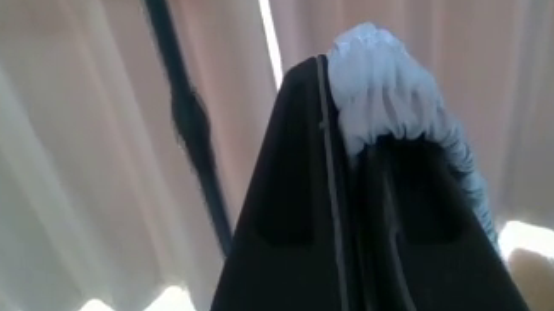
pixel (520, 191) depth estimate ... 1100 millimetres.
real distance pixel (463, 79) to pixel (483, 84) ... 38 millimetres.
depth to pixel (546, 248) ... 1227 millimetres.
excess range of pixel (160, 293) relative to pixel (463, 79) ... 422 millimetres.
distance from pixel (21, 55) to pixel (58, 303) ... 673 millimetres.
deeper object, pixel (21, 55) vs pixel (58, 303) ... Pixel (58, 303).
